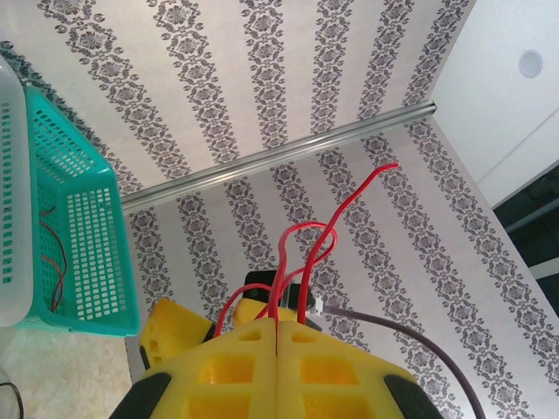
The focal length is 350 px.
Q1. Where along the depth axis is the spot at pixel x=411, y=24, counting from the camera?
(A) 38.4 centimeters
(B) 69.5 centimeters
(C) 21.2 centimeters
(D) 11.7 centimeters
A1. B

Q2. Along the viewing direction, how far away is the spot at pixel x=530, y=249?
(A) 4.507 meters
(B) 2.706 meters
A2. B

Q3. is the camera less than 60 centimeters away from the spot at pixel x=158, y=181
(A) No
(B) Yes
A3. A

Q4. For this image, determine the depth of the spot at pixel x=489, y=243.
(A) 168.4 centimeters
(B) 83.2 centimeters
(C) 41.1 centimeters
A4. B

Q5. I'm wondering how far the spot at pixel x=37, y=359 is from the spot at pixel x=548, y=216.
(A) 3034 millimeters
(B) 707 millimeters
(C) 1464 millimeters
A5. A

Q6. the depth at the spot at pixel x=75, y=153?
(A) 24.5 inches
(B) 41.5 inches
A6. A

